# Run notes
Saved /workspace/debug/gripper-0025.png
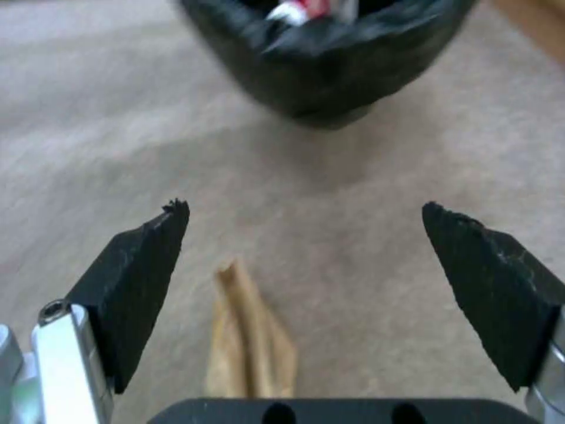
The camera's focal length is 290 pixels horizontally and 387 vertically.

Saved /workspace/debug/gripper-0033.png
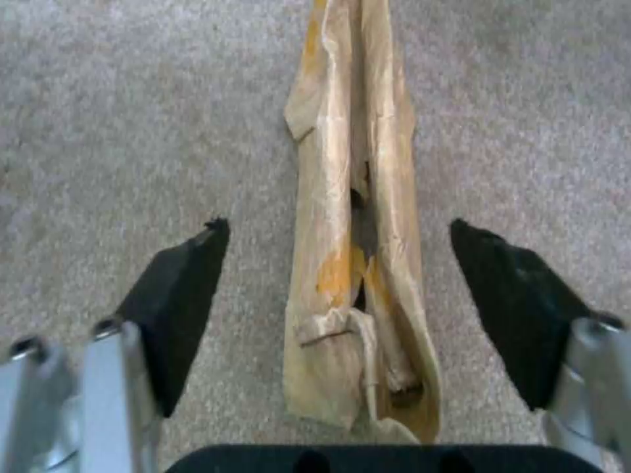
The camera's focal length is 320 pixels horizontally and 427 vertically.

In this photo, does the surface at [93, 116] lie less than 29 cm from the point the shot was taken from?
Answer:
yep
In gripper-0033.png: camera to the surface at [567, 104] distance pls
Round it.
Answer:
I'd say 20 cm.
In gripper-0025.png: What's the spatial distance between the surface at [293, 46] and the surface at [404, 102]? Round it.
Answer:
That's roughly 34 cm.
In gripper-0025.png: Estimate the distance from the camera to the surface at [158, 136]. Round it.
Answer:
I'd say 39 cm.
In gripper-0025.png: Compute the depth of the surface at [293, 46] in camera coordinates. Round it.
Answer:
Its depth is about 14 cm.
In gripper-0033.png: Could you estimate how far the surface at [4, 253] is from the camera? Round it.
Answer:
That's 15 cm.
